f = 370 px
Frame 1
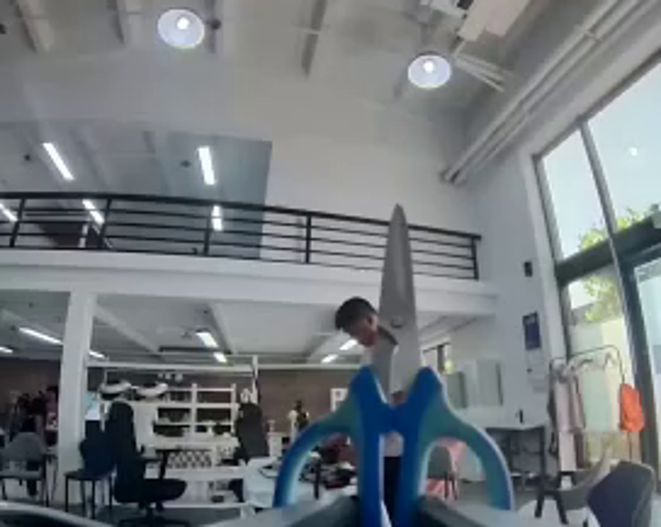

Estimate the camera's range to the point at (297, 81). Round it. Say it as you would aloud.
Six hundred five centimetres
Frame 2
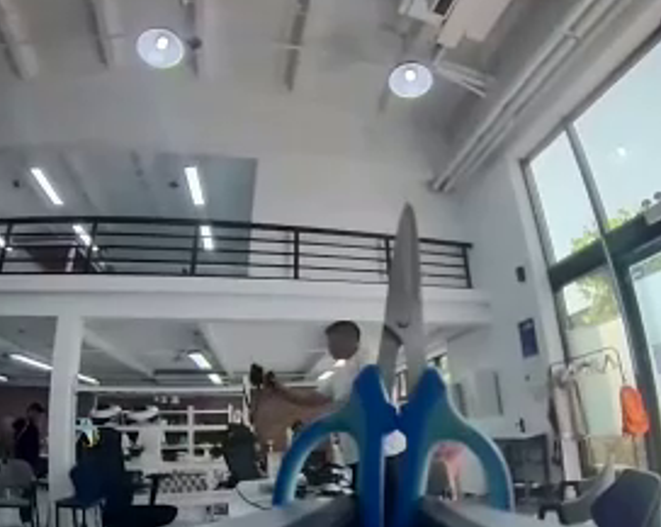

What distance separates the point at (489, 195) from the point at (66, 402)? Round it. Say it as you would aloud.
Six hundred six centimetres
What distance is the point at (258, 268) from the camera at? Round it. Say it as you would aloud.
Four hundred eighty-nine centimetres
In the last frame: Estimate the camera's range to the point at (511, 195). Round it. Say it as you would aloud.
Four hundred sixty-four centimetres
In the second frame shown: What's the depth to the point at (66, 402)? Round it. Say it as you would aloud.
Three hundred fifty-four centimetres
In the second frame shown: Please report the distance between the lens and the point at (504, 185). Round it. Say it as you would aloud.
Four hundred eighty-two centimetres
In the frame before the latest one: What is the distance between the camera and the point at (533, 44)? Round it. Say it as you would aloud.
Four hundred thirty-two centimetres
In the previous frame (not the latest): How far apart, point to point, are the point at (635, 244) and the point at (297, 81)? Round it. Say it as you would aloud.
Five hundred fifty-five centimetres
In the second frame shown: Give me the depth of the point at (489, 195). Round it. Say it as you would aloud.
Five hundred eleven centimetres
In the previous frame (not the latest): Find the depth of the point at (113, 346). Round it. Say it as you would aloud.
Six hundred eighty-seven centimetres
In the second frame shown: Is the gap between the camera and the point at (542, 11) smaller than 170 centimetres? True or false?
False
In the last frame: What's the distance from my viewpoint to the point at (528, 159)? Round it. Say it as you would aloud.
Four hundred seventy-five centimetres
